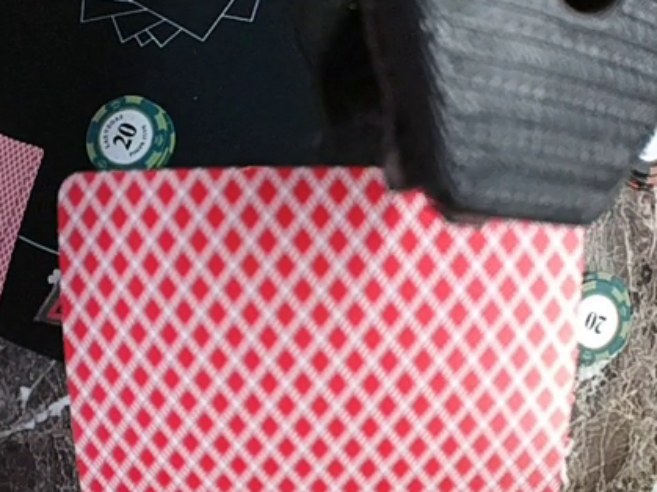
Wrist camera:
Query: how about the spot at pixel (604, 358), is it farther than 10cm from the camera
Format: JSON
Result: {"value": true}
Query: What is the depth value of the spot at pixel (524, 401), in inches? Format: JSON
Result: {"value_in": 2.4}
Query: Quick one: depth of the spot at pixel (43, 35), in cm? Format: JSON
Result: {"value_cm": 24.2}
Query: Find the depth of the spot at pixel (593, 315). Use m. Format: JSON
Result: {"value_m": 0.238}
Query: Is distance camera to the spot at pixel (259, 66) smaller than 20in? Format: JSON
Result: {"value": true}
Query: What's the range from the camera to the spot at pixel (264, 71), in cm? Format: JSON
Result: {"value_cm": 24.6}
